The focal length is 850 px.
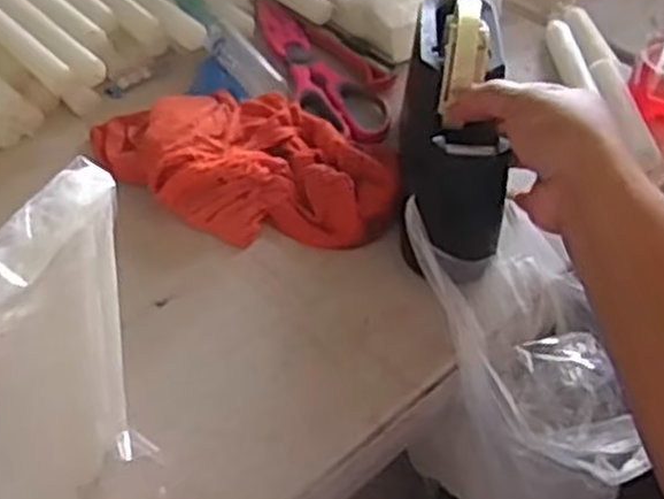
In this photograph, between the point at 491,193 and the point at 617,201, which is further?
the point at 491,193

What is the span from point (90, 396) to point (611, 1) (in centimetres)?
69.1

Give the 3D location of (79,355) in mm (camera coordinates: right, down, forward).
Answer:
(-107, 45, 359)

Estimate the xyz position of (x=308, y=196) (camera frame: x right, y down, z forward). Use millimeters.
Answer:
(-17, -37, 573)

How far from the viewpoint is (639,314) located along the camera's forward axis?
1.368ft

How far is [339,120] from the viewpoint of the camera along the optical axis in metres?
0.661

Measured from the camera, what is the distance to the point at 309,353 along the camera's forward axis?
0.520m

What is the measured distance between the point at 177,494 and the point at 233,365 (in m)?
0.086

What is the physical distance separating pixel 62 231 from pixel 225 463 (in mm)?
212

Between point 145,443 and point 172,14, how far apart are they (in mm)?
371

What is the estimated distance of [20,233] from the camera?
0.299 m

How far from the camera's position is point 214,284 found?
54.8cm

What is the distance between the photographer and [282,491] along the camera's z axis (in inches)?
18.43

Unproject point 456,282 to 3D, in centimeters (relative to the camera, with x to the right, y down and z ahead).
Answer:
(7.4, 1.8, 53.2)

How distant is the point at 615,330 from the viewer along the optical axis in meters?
0.427

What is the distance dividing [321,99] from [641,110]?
0.805 feet

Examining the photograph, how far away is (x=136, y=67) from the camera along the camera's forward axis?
0.689 meters

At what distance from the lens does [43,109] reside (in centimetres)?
65.9

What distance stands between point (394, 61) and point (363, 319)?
0.869 feet
